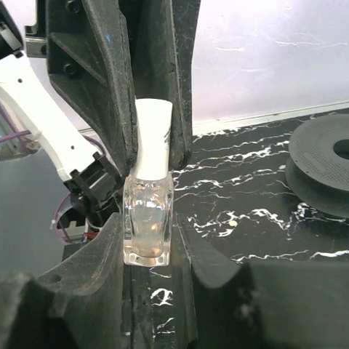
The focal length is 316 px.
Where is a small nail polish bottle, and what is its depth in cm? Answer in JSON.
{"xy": [145, 214], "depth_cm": 12.6}
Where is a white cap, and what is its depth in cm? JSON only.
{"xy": [152, 134], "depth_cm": 12.1}
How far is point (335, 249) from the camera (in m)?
0.483
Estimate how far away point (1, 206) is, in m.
0.690
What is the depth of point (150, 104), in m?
0.120
